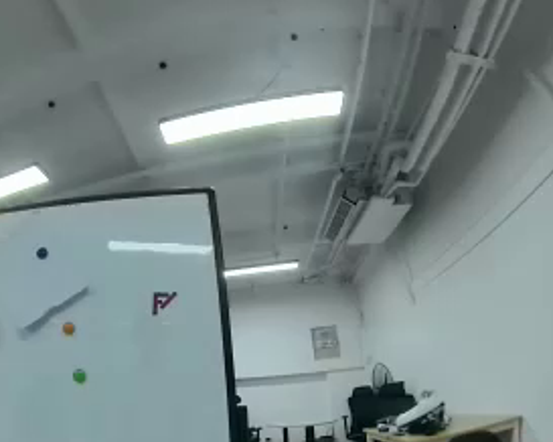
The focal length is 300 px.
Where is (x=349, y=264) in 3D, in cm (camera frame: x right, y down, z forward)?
(140.7, 78.9, 623.6)

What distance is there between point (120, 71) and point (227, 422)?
3.041m

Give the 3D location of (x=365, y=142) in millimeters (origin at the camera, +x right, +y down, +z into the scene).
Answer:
(1033, -896, 3845)

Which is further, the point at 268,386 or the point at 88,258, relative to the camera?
the point at 268,386

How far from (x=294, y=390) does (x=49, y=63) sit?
592.9 centimetres

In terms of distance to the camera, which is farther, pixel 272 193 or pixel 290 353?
pixel 290 353

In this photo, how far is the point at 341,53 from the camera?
3022 mm

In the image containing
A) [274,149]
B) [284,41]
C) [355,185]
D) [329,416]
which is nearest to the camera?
[284,41]

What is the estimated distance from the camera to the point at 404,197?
389.9 cm

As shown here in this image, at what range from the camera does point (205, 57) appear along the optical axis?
2.779m

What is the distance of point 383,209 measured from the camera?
3.980 m

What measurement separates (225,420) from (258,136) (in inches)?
126.88

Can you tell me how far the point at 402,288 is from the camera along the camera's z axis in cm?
468.2

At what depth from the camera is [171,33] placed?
249.7cm

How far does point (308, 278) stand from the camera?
252.66 inches

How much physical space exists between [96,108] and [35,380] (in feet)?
10.134

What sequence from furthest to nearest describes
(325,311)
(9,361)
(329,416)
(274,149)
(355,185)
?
1. (325,311)
2. (329,416)
3. (355,185)
4. (274,149)
5. (9,361)

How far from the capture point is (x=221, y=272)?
0.771 m

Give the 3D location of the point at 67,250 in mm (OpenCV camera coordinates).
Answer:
(-537, 54, 683)

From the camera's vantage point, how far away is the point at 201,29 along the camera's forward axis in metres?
2.552

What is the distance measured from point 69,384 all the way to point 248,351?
17.323 ft

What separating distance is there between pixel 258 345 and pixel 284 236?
2.061 meters

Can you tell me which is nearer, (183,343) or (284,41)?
(183,343)
